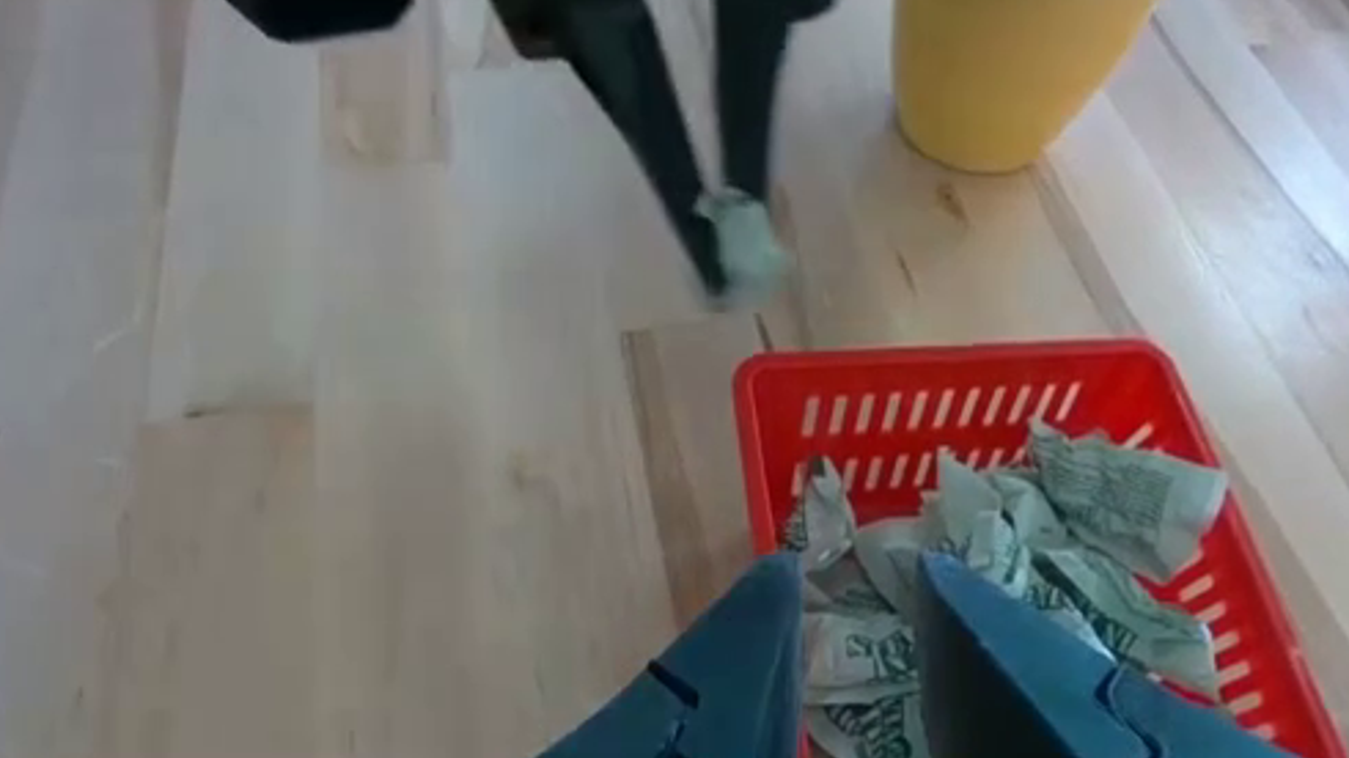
> Estimate the paper at (1136, 498)'s real width, not how big it looks in the image.
approximately 2.5cm
> So how far is the basket at (866, 410) from the paper at (1136, 498)?
approximately 6.8cm
> Measure the paper at (1136, 498) for me, longest side.
approximately 3.9cm
> the depth at the paper at (1136, 498)?
approximately 21.1cm
